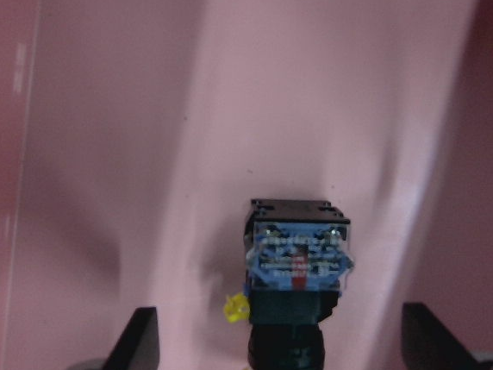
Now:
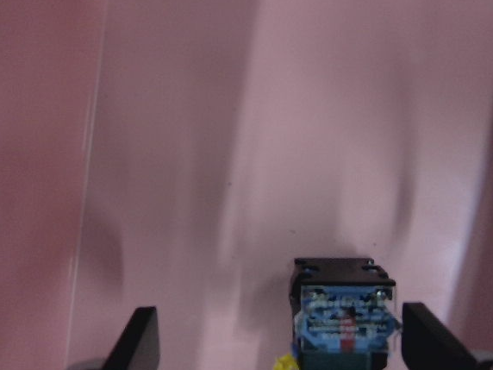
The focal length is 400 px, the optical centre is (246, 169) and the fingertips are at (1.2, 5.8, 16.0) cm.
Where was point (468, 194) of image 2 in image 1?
[428, 139]
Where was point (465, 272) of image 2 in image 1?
[420, 217]
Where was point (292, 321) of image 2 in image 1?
[245, 261]
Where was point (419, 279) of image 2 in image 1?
[374, 223]
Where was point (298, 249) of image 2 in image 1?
[255, 190]
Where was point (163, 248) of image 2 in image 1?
[112, 188]
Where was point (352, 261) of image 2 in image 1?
[309, 203]
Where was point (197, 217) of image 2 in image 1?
[150, 154]
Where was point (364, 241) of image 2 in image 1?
[322, 185]
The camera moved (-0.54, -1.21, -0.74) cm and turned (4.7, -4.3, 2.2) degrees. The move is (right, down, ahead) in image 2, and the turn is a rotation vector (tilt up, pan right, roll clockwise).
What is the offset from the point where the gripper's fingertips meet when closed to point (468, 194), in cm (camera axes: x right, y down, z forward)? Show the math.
In image 1: (428, 139)
Lens distortion: small
Corrected for the turn = (428, 139) rotated by (-4.7, 4.3, -2.2) degrees = (464, 164)
Disparity in y = 164 - 194 = -30 px
Pixels from centre = 164 - 169 = -5 px
Depth = (focal length * move down - pixels from centre * move ahead) / disparity = (400 * (-1.21) - (-5) * (-0.74)) / (-30) = (-484 - 3.7) / (-30) = -487.7 / (-30) = 16.3 cm
Right of the camera = (x - centre x) * depth / focal length = (468 - 246) * 16.3 / 400 = 9.0 cm
Down from the camera = (y - centre y) * depth / focal length = (194 - 169) * 16.3 / 400 = 1.0 cm
From the fingertips = (right, down, depth) - fingertips = (9.0, 1.0, 16.3) - (1.2, 5.8, 16.0) = (7.8, -4.8, 0.3) cm
If I closed now, would that point be between the fingertips? no
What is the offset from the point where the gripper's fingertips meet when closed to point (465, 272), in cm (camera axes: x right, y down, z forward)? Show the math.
In image 1: (420, 217)
Lens distortion: small
Corrected for the turn = (420, 217) rotated by (-4.7, 4.3, -2.2) degrees = (462, 245)
Disparity in y = 245 - 272 = -27 px
Pixels from centre = 245 - 169 = 76 px
Depth = (focal length * move down - pixels from centre * move ahead) / disparity = (400 * (-1.21) - 76 * (-0.74)) / (-27) = (-484 - (-56.24)) / (-27) = -427.76 / (-27) = 15.8 cm
Right of the camera = (x - centre x) * depth / focal length = (465 - 246) * 15.8 / 400 = 8.7 cm
Down from the camera = (y - centre y) * depth / focal length = (272 - 169) * 15.8 / 400 = 4.1 cm
From the fingertips = (right, down, depth) - fingertips = (8.7, 4.1, 15.8) - (1.2, 5.8, 16.0) = (7.5, -1.7, -0.2) cm
If I closed now, would that point be between the fingertips? no
